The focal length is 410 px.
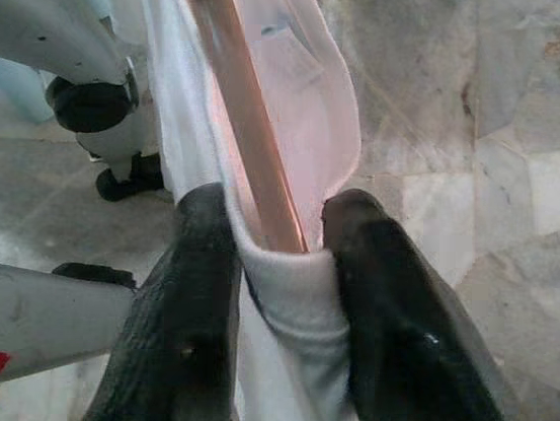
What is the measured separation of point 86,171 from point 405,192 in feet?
2.096

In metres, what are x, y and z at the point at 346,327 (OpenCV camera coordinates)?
(0.011, 0.019, 0.069)

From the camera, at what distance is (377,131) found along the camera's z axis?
867 millimetres

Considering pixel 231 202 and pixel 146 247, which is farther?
pixel 146 247

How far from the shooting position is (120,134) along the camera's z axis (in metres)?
0.506

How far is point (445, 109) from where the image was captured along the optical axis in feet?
2.914

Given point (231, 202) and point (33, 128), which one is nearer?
point (231, 202)

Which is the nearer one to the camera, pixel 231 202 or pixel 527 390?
pixel 231 202

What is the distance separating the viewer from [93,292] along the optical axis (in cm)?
34.2

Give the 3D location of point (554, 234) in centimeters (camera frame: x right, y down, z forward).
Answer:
(56.0, 4.9, 83.6)

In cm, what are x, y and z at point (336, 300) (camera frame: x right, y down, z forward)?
(1.0, 1.5, 6.9)

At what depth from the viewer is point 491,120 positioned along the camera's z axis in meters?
0.889

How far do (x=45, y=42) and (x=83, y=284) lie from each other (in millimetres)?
205

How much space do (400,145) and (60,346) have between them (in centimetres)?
74.0

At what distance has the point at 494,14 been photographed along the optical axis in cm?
95.1

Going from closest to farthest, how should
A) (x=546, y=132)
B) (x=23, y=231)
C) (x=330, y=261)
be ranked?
1. (x=330, y=261)
2. (x=23, y=231)
3. (x=546, y=132)

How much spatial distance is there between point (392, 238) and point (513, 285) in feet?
2.859

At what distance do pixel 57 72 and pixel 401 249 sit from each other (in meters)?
0.414

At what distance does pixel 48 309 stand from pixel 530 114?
3.224 ft

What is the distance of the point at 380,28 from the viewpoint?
0.925m

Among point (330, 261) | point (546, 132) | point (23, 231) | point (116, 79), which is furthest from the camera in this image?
point (546, 132)

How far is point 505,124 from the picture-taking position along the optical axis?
0.889 m

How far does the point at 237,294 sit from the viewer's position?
6.2 centimetres
